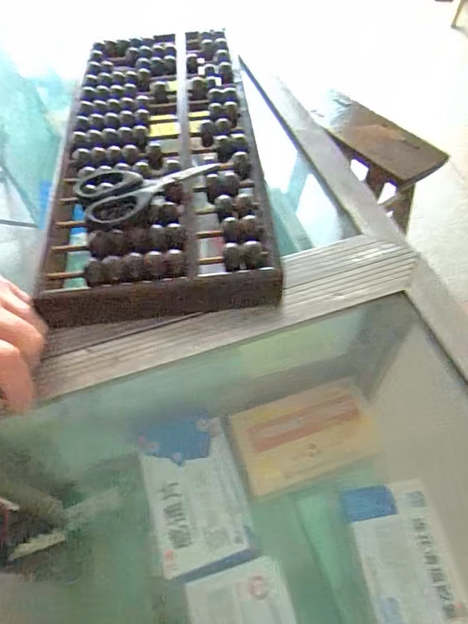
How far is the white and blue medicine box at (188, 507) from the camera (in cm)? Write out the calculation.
Edge pixels: (179, 418), (211, 566)
True size ≈ 14.4 cm
Size in pixels = √((211 − 179)² + (566 − 418)²) = 151 px
Focal length ≈ 440 px
Distance from the camera = focal length × true size / size in pixels = 440 × 14.4 / 151 = 42.0 cm
